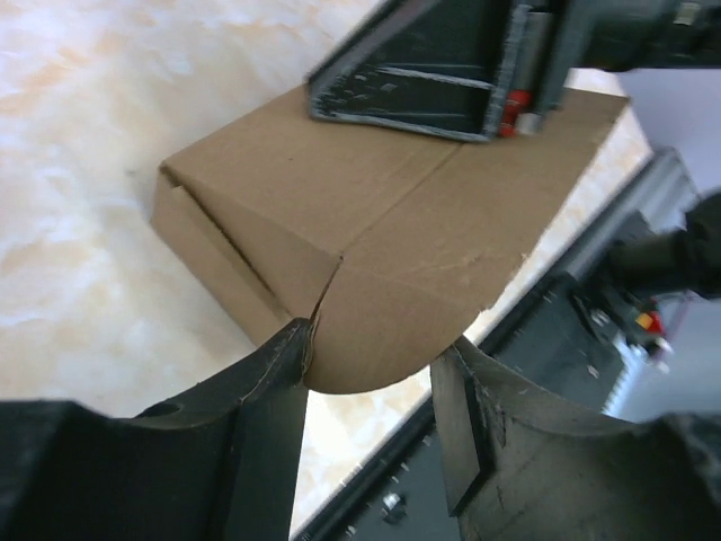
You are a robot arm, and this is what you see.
Q: Which is more close to camera, the spot at (188, 65) or the spot at (497, 215)?
A: The spot at (497, 215)
Q: I'd like the distance from the camera to the spot at (99, 398).
A: 18.7 centimeters
Q: 10 centimeters — is the spot at (488, 449) closer than that to the camera? Reply YES or NO.
A: YES
Q: Please tell me the depth of the spot at (316, 251) as seen from the camera.
A: 14.4 centimeters
Q: How far into the scene is the spot at (245, 487), counting from the camera?
A: 7.3 centimeters
Q: Checking: how far is the spot at (506, 416) from my camera right now?
A: 6.9 centimeters
Q: How far is the spot at (188, 65) away from the spot at (488, 449)?
A: 25.2 centimeters
